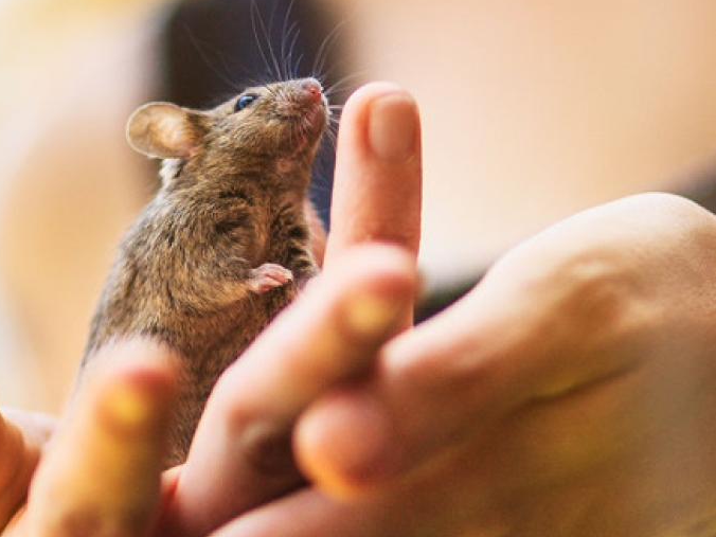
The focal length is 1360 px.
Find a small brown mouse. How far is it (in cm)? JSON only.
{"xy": [216, 234], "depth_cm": 22.0}
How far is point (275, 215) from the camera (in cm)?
21.9
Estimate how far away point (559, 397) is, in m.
0.217
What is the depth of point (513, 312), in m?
0.207
